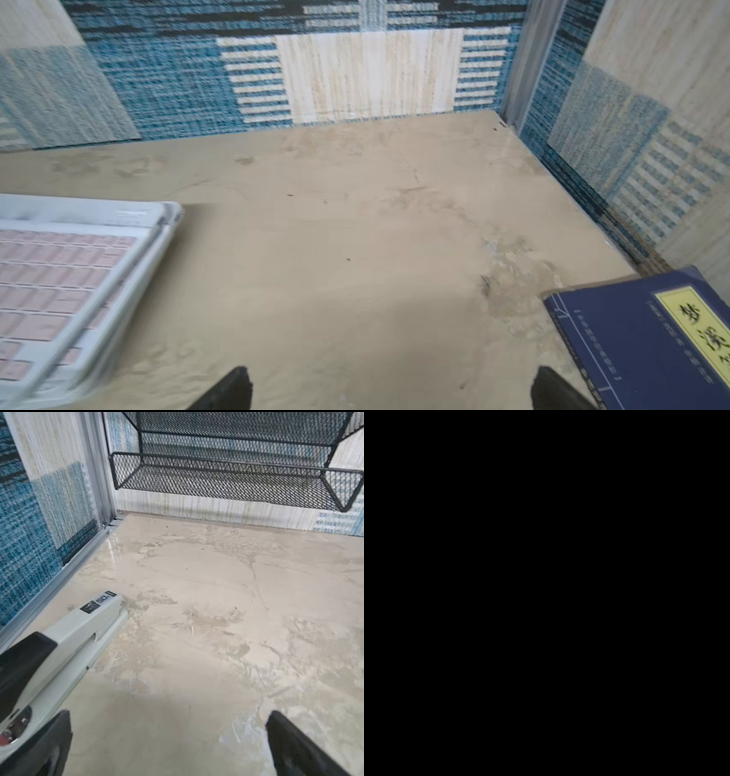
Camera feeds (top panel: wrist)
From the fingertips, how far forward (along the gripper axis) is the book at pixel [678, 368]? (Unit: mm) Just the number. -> 79
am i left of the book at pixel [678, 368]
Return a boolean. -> true
